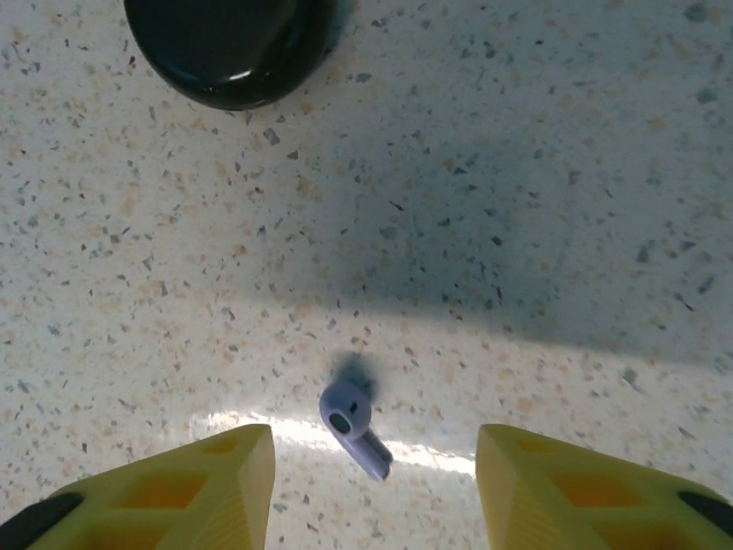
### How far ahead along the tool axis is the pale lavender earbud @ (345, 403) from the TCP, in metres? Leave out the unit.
0.023

